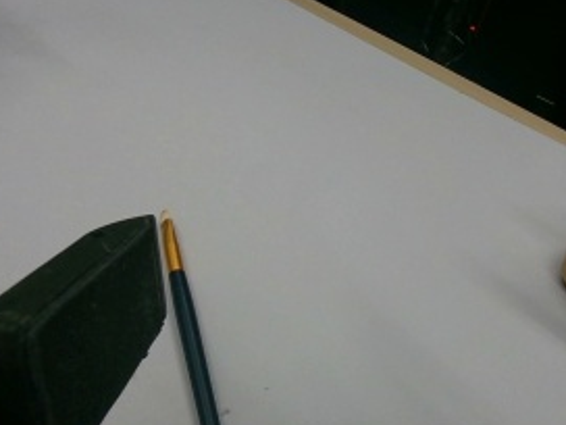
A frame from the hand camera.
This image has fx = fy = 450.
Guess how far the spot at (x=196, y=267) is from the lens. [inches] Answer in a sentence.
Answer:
I'd say 8.9 inches.
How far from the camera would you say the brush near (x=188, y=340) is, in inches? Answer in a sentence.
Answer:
That's 7.5 inches.
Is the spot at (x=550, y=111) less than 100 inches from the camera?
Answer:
yes
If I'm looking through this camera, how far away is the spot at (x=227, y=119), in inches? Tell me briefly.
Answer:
Depth: 13.3 inches.
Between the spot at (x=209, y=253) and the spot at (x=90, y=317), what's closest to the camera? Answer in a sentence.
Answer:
The spot at (x=90, y=317) is closer to the camera.
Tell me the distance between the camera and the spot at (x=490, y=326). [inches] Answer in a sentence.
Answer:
Its depth is about 8.7 inches.
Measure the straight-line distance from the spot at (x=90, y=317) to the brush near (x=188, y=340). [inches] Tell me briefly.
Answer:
About 5.0 inches.
